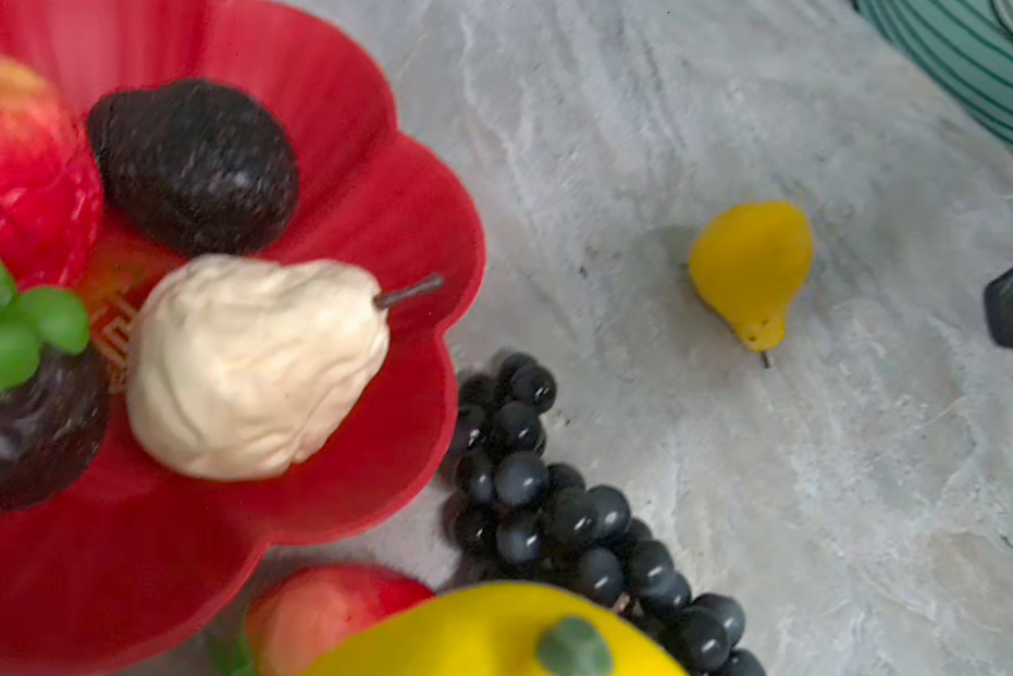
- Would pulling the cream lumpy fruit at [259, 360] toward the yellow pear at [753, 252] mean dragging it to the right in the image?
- Yes.
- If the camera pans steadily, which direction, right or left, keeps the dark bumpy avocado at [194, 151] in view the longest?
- Left.
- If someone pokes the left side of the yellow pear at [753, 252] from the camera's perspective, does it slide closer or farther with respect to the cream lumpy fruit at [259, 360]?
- Farther.
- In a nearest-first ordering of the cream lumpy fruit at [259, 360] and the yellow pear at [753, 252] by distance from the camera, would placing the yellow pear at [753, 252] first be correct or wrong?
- Wrong.
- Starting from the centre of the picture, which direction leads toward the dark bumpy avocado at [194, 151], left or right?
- Left.
